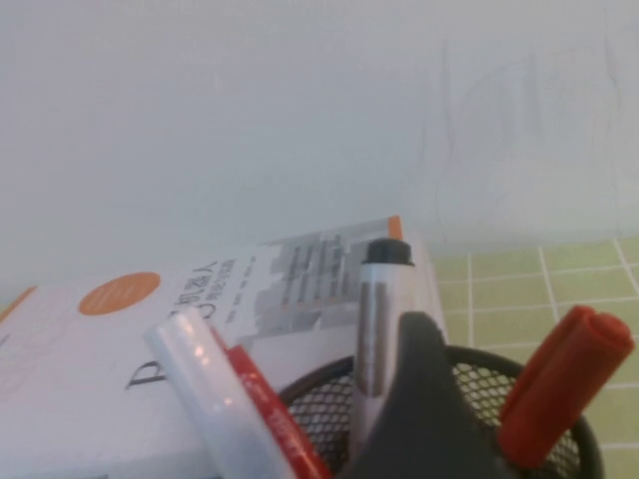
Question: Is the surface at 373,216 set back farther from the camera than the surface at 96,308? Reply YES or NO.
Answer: YES.

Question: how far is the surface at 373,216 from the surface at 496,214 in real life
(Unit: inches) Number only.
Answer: 3.6

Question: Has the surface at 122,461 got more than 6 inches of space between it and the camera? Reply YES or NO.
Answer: YES.

